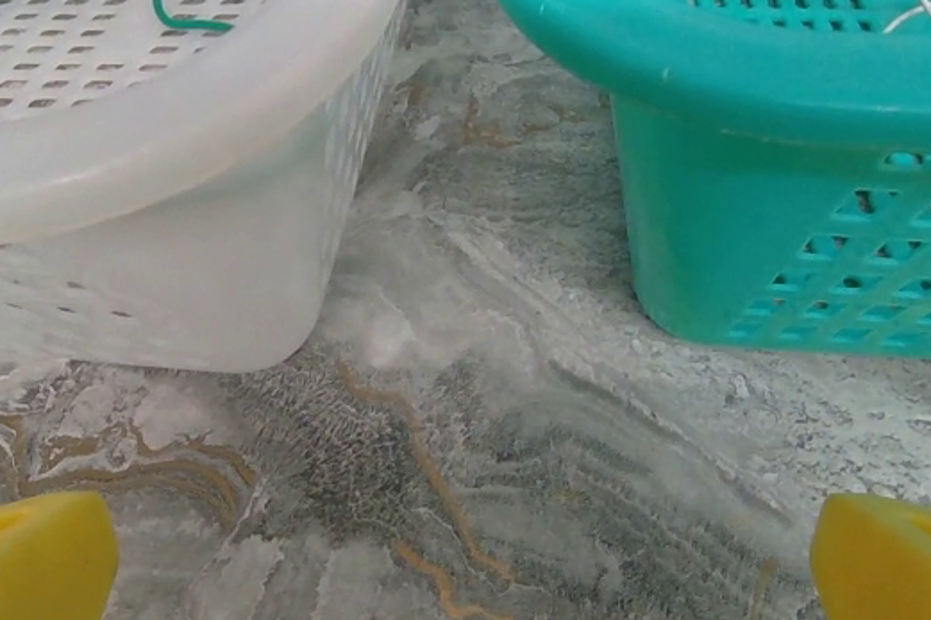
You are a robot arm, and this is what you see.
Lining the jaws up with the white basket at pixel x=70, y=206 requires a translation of 3.4 cm left and 5.1 cm up.
